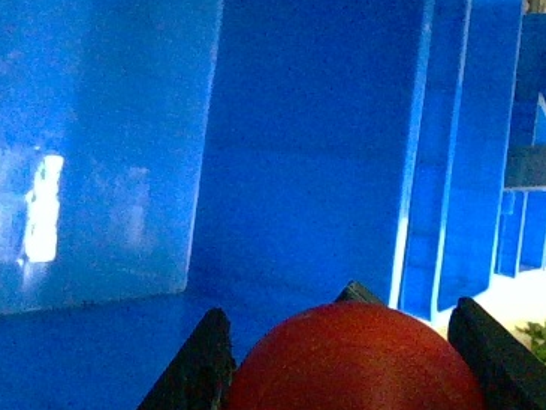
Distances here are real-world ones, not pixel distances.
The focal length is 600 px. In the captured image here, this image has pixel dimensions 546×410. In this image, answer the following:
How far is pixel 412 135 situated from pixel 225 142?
0.451 ft

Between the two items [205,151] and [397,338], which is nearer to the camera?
[397,338]

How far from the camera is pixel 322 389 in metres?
0.08

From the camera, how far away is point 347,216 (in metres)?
0.39

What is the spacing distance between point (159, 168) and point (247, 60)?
0.341 feet

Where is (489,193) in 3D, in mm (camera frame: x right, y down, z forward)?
(277, -15, 759)

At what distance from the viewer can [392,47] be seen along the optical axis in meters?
0.39

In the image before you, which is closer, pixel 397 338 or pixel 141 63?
pixel 397 338

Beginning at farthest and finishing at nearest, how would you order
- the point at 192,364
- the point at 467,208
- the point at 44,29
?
the point at 467,208, the point at 44,29, the point at 192,364

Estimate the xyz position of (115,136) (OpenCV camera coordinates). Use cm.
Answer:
(-9.8, -4.3, 37.3)

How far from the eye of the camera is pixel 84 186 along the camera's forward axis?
0.36 meters

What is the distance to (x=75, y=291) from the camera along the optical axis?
358mm

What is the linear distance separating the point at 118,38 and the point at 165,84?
0.05 meters

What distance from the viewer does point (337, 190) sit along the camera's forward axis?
398 millimetres

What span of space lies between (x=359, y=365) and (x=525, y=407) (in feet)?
0.07

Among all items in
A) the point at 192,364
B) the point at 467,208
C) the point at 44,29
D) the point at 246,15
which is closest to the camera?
the point at 192,364

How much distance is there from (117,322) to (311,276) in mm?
130

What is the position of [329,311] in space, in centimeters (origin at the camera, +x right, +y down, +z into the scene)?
(0.8, 1.5, 8.7)

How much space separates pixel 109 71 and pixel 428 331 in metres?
0.32

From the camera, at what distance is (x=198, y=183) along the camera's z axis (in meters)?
0.44

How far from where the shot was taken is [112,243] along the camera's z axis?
0.38 meters

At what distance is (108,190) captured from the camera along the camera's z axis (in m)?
0.37

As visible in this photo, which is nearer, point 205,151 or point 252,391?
point 252,391
